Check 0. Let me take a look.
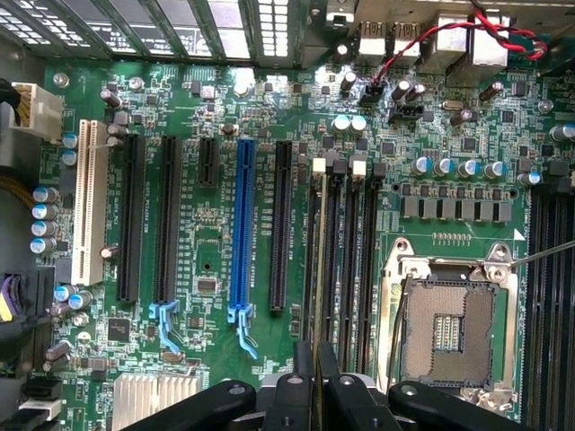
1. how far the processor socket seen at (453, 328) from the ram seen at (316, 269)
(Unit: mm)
83 mm
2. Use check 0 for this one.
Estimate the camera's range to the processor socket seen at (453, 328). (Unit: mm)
196 mm
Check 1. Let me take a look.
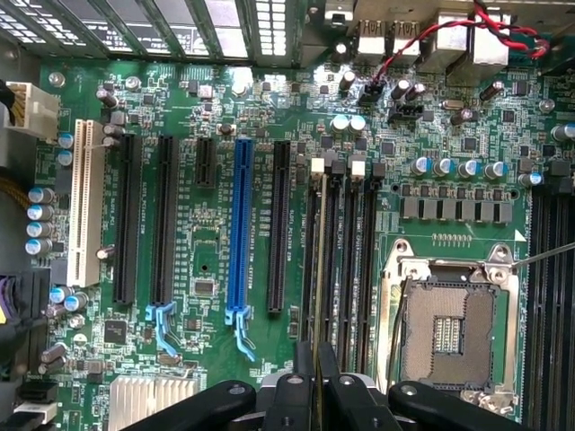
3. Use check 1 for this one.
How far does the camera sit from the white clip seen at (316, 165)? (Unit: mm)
176 mm
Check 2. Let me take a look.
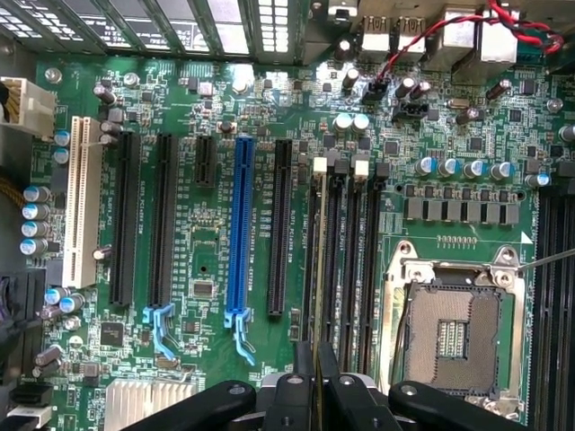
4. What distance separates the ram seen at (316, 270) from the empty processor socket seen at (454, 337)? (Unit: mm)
83 mm
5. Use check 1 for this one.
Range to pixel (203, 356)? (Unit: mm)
194 mm
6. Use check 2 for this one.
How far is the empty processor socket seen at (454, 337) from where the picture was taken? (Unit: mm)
189 mm
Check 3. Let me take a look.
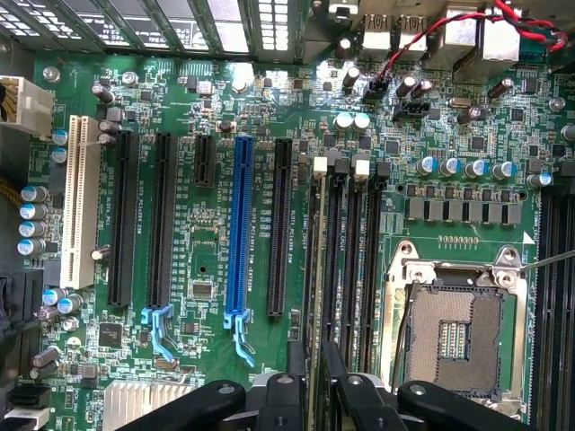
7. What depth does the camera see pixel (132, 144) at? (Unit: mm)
181 mm
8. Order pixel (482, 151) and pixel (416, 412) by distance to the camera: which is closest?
pixel (416, 412)
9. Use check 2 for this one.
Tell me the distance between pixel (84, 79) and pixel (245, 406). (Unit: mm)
185 mm
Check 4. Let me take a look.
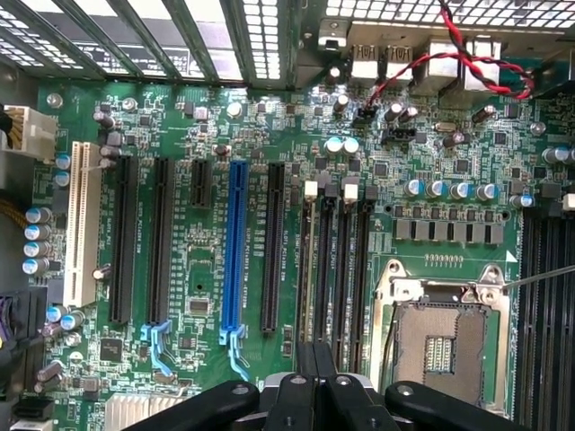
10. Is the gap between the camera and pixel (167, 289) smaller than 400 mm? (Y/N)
Y
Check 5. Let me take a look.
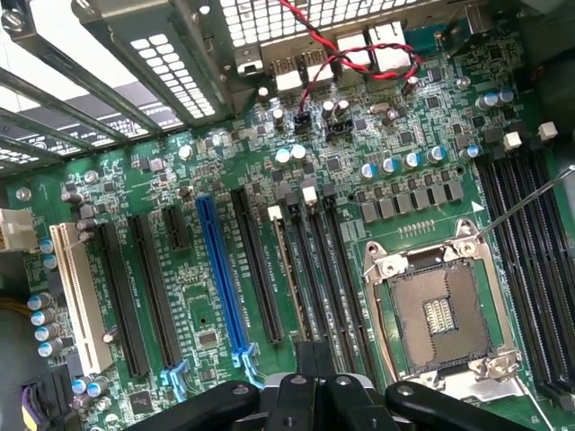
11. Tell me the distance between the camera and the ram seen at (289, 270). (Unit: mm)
206 mm
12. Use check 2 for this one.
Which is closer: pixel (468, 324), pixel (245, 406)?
pixel (245, 406)
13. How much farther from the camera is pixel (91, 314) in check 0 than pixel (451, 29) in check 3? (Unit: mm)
35 mm
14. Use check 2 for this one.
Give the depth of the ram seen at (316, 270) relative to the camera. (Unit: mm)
189 mm
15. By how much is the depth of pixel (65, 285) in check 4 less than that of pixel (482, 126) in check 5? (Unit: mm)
28 mm
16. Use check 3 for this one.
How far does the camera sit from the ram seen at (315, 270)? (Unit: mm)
177 mm
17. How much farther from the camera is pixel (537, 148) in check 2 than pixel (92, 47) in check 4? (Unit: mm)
26 mm
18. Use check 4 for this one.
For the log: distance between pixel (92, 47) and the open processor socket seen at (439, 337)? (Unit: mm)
233 mm
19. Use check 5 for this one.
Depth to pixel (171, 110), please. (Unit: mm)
181 mm
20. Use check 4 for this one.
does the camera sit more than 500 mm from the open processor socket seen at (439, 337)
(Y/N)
N
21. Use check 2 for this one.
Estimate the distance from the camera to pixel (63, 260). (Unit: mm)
187 mm
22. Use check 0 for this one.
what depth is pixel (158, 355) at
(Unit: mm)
196 mm
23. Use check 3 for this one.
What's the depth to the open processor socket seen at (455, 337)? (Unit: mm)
187 mm
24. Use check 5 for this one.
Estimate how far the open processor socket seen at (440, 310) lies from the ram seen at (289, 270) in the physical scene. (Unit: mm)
92 mm
